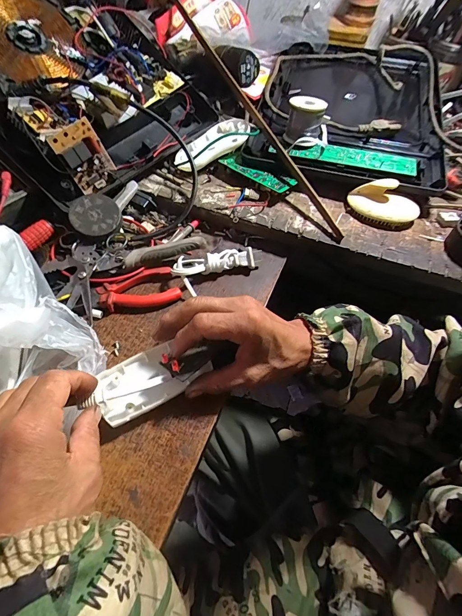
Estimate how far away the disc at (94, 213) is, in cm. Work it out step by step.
Opposite edges: (68, 216), (121, 216)
Physical size parallel to the image plane ≈ 6.4 cm
Apparent size = 121 - 68 = 53 px
Focal length ≈ 330 px
Distance from the camera = focal length · physical size / apparent size = 330 · 6.4 / 53 = 39.8 cm
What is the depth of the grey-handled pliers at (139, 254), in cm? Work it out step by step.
Opposite edges: (71, 257), (204, 248)
Physical size parallel to the image plane ≈ 15.8 cm
Apparent size = √((204 - 71)² + (257 - 248)²) = 133 px
Distance from the camera = focal length · physical size / apparent size = 330 · 15.8 / 133 = 39.2 cm
